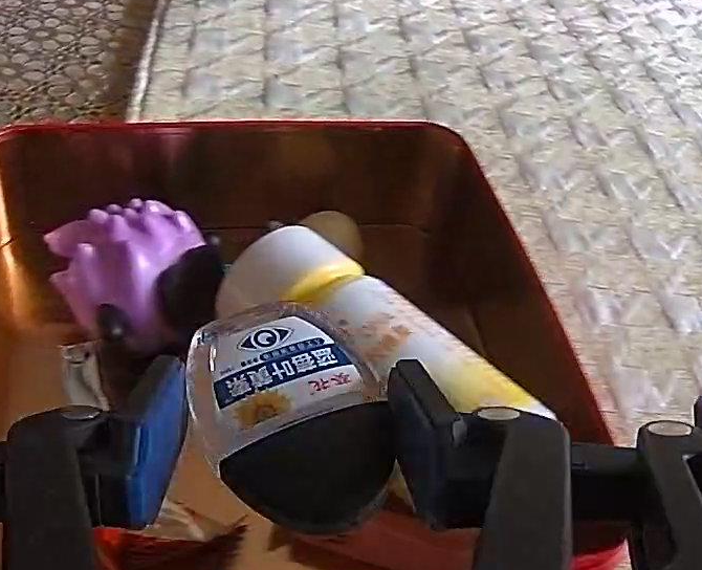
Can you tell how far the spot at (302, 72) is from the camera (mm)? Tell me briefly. Depth: 426 millimetres.
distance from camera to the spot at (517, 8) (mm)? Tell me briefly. Estimated at 532 millimetres.
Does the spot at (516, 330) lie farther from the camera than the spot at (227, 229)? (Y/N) N
